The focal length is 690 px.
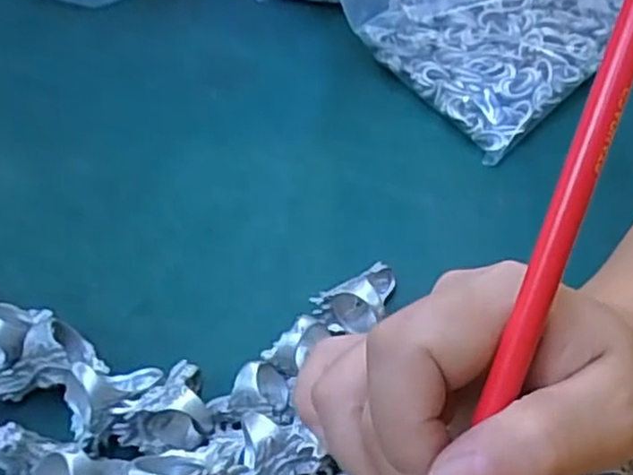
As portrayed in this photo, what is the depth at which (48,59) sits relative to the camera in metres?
0.47

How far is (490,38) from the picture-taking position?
1.282ft

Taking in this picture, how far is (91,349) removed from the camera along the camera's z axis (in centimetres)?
32.7

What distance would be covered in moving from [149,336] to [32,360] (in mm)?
47

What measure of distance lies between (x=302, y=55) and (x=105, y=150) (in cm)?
12.8

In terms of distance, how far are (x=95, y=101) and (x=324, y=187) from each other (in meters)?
0.14

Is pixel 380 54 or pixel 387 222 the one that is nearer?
pixel 387 222

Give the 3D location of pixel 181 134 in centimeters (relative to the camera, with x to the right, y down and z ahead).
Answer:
(-6.7, -5.3, 41.6)

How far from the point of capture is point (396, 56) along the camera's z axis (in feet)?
1.36

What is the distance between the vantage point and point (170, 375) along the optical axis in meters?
0.31

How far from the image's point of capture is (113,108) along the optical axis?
433 mm

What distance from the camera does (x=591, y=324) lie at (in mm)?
172

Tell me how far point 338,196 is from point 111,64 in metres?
0.17

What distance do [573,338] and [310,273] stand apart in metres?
0.19

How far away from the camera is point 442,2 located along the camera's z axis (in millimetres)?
416

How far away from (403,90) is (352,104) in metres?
0.03

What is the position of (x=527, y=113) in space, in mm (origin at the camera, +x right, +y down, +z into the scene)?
(117, -68, 374)

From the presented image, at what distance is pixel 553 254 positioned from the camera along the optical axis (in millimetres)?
162

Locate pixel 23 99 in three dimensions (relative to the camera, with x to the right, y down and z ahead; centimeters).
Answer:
(-15.5, -7.4, 45.4)
